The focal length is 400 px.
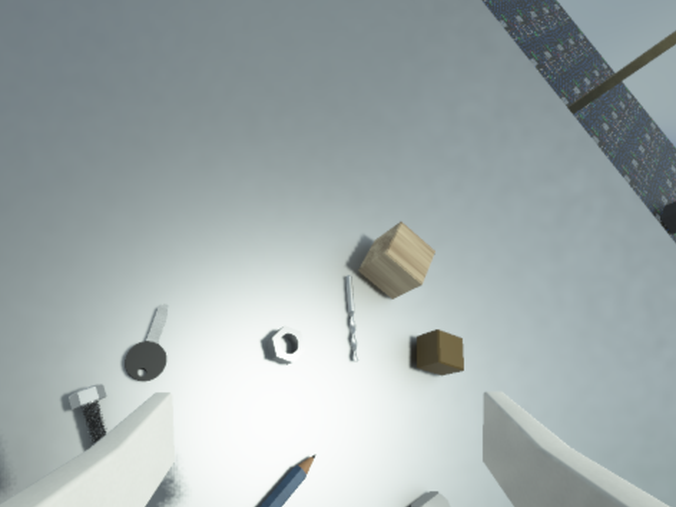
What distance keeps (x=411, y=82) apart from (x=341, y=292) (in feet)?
0.930

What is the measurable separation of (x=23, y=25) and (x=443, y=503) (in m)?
0.390

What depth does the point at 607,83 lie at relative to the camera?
7.625 feet

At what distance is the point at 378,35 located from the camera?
456 mm

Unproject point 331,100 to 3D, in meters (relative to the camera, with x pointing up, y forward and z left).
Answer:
(0.138, 0.367, 0.007)

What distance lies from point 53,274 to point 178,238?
0.066m

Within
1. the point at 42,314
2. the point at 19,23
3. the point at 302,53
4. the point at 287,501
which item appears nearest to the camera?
the point at 42,314

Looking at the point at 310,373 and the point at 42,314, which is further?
the point at 310,373

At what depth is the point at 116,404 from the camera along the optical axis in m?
0.189

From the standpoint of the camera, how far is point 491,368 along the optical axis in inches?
13.20

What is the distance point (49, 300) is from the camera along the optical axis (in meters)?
0.191

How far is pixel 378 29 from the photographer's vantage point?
0.461m

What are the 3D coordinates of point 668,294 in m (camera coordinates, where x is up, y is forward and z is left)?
(-0.055, 0.572, -0.444)

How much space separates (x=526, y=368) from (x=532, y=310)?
64mm

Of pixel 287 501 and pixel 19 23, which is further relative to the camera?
pixel 19 23

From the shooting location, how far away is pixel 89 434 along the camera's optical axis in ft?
0.588

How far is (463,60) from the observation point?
54.1cm

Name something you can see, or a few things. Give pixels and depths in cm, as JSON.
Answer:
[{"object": "bolt", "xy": [90, 408], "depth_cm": 17.6}, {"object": "nut", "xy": [294, 343], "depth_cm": 24.7}, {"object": "cube", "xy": [440, 353], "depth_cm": 28.0}, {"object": "key", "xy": [149, 351], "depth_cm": 20.3}]
